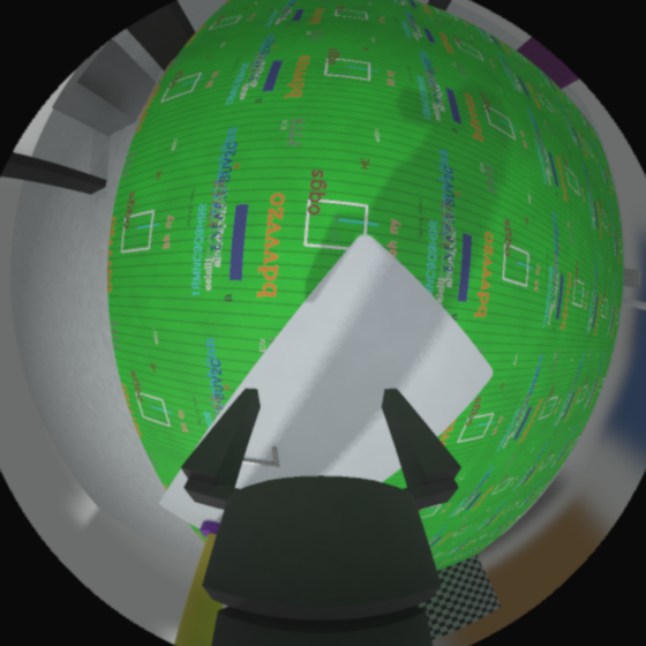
Judging by eye, the hex key at (x=265, y=463) is 19.6 centimeters from the camera.
The distance between the lens and pixel (x=208, y=330) is 16.8 centimeters.
The distance from the hex key at (x=265, y=463) to pixel (x=208, y=330) is 14.9 centimeters.
